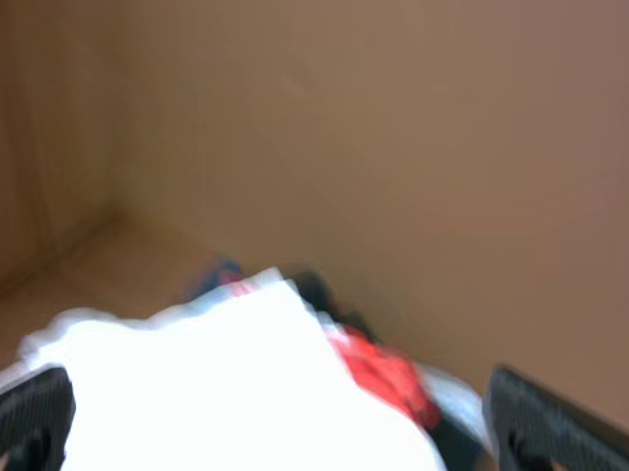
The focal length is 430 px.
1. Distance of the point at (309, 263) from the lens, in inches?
About 17.8 inches.
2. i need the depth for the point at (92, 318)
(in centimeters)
About 41.9 centimeters.
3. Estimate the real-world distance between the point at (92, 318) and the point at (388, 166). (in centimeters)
About 32.8 centimeters.
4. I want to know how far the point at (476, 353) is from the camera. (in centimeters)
About 43.7 centimeters.
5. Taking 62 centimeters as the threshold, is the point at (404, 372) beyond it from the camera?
No.
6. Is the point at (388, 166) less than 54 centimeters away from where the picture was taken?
Yes.
